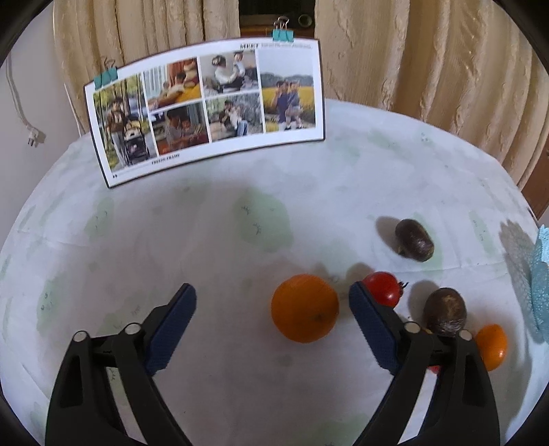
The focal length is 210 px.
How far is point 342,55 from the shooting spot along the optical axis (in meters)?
0.392

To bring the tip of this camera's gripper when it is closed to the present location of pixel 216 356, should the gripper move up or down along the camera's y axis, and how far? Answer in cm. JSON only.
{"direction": "down", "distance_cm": 4.5}

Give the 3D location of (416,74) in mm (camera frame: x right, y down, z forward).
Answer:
(403, -426, 365)

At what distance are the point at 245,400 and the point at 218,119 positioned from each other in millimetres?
257

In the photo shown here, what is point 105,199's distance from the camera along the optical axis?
19.8cm

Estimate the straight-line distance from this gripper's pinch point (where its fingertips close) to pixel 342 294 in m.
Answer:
0.051

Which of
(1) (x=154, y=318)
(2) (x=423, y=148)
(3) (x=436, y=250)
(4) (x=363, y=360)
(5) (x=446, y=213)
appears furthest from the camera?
(2) (x=423, y=148)

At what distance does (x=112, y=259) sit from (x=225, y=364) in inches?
5.31

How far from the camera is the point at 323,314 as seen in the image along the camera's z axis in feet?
0.326

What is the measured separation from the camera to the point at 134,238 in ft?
0.535

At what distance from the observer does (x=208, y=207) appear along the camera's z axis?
0.186 m

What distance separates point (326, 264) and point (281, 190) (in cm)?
8.5

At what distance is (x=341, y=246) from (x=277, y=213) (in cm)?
6.1

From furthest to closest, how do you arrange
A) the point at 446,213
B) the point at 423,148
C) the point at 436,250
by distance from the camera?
the point at 423,148, the point at 446,213, the point at 436,250

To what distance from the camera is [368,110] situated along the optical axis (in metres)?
0.296

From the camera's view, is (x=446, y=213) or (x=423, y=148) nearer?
(x=446, y=213)

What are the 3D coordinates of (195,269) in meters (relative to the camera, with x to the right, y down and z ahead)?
(-0.057, 0.032, 0.147)

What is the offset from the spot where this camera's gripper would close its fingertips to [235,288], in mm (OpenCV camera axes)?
(-25, 7, 9)

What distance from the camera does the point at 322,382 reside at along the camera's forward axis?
0.099m

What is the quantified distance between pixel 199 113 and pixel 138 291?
190mm

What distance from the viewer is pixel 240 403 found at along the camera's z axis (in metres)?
0.090

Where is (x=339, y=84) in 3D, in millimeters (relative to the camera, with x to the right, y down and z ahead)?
(186, -393, 467)

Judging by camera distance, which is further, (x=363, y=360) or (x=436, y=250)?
(x=436, y=250)

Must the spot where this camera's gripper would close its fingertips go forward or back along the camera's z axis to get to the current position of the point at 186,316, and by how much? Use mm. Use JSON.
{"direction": "back", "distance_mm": 36}

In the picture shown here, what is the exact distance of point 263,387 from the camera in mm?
98

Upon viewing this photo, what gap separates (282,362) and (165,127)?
0.248 m
